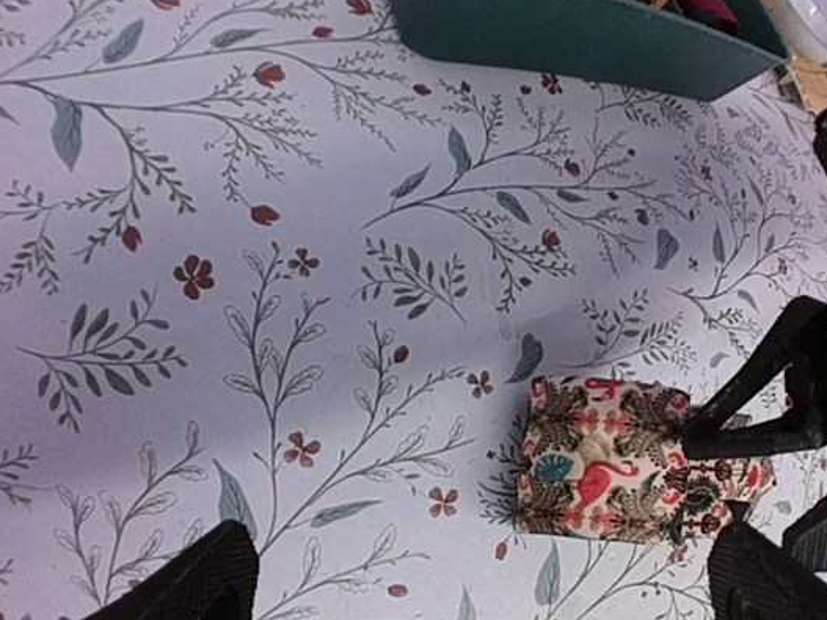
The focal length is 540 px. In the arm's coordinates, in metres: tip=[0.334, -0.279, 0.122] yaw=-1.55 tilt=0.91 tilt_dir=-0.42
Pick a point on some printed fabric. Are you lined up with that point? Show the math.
Printed fabric: at (609, 474)
Going straight down, the gripper lands at: (340, 512)
Gap right in the picture ≈ 0.087 m
Gap up in the picture ≈ 0.015 m
Picture right, in the arm's axes = (cos(yaw), sin(yaw)) = (cos(-1.55), sin(-1.55)) = (0.021, -1.000)
Picture up, in the arm's axes = (-sin(yaw), cos(yaw)) = (1.000, 0.021)
Move = gap right × picture right + gap up × picture up = 0.087 × (0.021, -1.000) + 0.015 × (1.000, 0.021) = (0.017, -0.087) m
New position = tip + move = (0.334, -0.279) + (0.017, -0.087) = (0.351, -0.366) m
Length of the move = √(0.017² + (-0.087)²) = 0.089 m
Lined up (within 0.02 m)? 0.089 ≥ 0.02, so no
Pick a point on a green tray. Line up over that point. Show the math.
Green tray: at (471, 8)
Going straight down, the gripper lands at: (340, 512)
Gap right in the picture ≈ 0.028 m
Gap up in the picture ≈ 0.221 m
Picture right, in the arm's axes = (cos(yaw), sin(yaw)) = (cos(-1.55), sin(-1.55)) = (0.021, -1.000)
Picture up, in the arm's axes = (-sin(yaw), cos(yaw)) = (1.000, 0.021)
Move = gap right × picture right + gap up × picture up = 0.028 × (0.021, -1.000) + 0.221 × (1.000, 0.021) = (0.222, -0.023) m
New position = tip + move = (0.334, -0.279) + (0.222, -0.023) = (0.556, -0.302) m
Length of the move = √(0.222² + (-0.023)²) = 0.223 m
Lined up before moving (within 0.02 m)? 0.223 ≥ 0.02, so no
